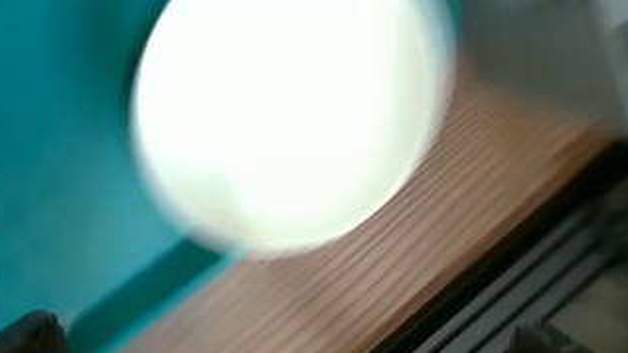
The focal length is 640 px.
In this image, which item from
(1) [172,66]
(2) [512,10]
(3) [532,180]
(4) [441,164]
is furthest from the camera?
(3) [532,180]

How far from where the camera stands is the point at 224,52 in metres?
0.22

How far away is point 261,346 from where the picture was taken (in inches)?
12.73

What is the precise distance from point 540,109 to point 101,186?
22.2cm

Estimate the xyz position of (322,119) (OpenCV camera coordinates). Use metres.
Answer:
(0.003, -0.023, 0.253)

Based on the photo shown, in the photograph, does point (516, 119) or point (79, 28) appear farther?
point (516, 119)

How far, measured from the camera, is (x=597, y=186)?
35.5cm

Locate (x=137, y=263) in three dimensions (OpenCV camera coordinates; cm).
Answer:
(-7.5, 3.7, 27.4)

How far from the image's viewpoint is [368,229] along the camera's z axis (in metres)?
0.32

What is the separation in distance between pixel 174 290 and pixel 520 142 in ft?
0.62

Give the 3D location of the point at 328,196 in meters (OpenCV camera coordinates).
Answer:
(0.006, 0.007, 0.256)

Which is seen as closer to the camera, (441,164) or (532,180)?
(441,164)

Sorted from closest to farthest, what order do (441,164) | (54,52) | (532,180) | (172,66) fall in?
(172,66), (54,52), (441,164), (532,180)

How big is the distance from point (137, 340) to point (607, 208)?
0.830 feet

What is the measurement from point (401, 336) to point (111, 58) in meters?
0.22

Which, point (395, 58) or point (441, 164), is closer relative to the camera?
point (395, 58)

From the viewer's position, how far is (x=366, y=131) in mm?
257

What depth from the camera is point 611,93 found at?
0.24 m

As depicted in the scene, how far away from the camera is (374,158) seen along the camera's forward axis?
25.8 cm

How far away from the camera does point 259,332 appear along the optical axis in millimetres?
320

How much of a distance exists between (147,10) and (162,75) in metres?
0.05

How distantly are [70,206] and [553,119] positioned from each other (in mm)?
245

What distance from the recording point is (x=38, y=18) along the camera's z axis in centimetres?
22.3
